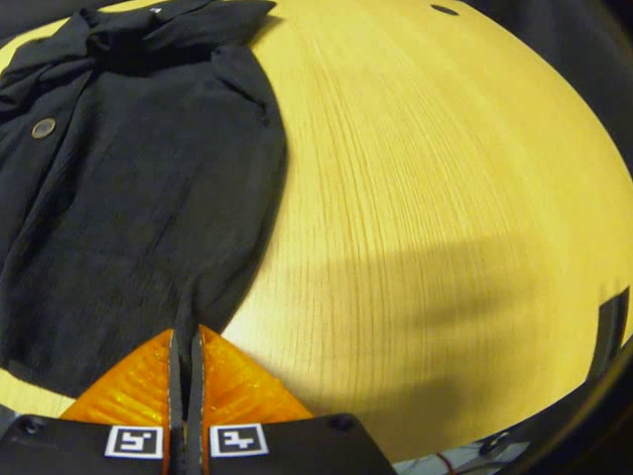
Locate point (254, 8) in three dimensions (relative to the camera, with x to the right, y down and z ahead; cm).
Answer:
(-3.6, -28.6, 28.8)

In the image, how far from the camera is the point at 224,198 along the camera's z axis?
0.582 ft

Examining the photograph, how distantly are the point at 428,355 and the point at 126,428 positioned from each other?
5.18 inches

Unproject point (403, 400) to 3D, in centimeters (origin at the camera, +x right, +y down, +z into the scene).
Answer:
(4.8, 8.0, 13.2)

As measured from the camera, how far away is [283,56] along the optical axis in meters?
0.297

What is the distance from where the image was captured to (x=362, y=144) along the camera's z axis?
22.0 centimetres

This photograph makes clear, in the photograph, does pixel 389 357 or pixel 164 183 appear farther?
pixel 164 183

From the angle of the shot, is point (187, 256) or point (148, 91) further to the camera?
point (148, 91)

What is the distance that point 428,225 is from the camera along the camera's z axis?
18.7 centimetres

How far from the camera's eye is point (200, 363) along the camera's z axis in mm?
107

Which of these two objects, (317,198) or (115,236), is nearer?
(115,236)

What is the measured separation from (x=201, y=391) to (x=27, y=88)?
347 millimetres

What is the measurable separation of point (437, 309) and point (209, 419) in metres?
0.122

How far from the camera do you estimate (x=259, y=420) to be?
0.275ft

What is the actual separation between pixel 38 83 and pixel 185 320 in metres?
0.314

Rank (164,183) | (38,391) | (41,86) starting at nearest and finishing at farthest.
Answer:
(38,391) → (164,183) → (41,86)

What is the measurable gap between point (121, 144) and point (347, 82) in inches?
7.94

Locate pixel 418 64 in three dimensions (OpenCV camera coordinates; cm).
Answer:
(14.1, -21.3, 32.7)

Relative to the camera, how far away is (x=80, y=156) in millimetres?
176

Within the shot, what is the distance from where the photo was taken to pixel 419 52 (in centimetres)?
35.0

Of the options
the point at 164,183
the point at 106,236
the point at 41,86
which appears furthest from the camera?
the point at 41,86

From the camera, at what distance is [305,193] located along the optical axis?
0.190m

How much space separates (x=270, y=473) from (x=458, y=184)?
0.682 feet
